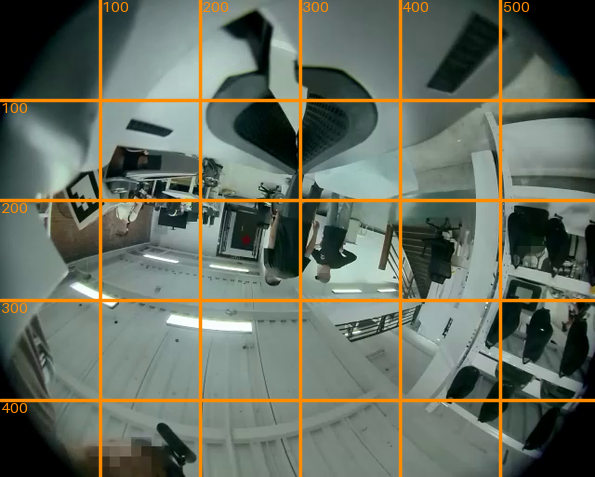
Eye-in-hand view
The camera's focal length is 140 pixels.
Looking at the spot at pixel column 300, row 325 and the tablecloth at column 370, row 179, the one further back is the spot at pixel column 300, row 325.
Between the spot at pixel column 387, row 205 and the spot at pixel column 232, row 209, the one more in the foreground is the spot at pixel column 387, row 205.
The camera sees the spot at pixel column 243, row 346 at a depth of 1.82 m.
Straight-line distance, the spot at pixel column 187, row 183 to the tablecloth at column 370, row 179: 3.29 m.
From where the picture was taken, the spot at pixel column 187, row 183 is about 2.37 m away.
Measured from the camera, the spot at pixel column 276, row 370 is 1.53 m away.
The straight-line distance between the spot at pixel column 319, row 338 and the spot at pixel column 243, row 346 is 1.39 m.
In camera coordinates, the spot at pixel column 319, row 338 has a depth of 2.39 m.
